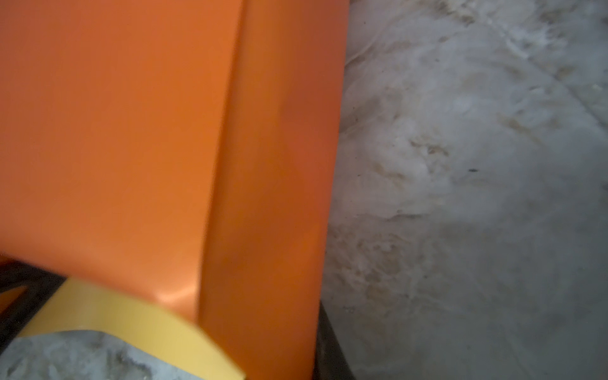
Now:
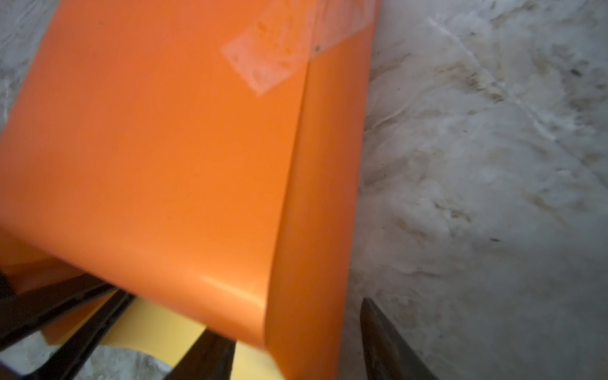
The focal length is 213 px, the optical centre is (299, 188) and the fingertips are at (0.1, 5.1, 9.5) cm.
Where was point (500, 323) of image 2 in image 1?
[482, 253]
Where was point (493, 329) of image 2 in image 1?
[476, 260]
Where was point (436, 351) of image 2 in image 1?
[421, 291]
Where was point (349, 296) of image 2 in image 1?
[329, 252]
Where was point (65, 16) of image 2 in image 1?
out of view
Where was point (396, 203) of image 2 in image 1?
[371, 147]
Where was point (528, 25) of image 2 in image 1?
out of view
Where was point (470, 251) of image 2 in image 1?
[449, 186]
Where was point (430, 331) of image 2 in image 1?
[414, 272]
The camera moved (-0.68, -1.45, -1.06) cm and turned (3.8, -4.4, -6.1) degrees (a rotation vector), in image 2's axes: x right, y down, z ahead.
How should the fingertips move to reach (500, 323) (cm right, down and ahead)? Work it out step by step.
Match in image 1: (482, 253)
Lens distortion: small, but non-square pixels can throw off triangulation
Depth ≈ 8.8 cm
Right of the camera ≈ 8.4 cm
Down from the camera ≈ 5.2 cm
Offset = (right, down, depth) - fingertips = (8.4, 5.2, 8.8) - (0.1, 5.1, 9.5) = (8.3, 0.1, -0.7) cm
Would the fingertips close on that exact spot? no
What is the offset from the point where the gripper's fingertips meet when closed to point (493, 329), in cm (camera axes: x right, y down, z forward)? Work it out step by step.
Match in image 1: (476, 260)
Lens distortion: small, but non-square pixels can throw off triangulation
Depth ≈ 8.8 cm
Right of the camera ≈ 8.1 cm
Down from the camera ≈ 5.5 cm
Offset = (right, down, depth) - fingertips = (8.1, 5.5, 8.8) - (0.1, 5.1, 9.5) = (8.0, 0.4, -0.7) cm
Would the fingertips close on that exact spot? no
